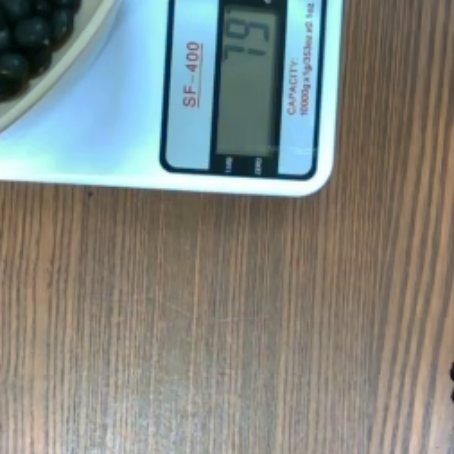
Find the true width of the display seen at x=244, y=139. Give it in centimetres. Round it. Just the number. 2
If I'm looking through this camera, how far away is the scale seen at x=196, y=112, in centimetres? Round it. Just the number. 20
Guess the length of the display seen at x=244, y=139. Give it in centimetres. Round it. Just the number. 5
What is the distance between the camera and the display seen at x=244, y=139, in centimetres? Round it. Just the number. 20
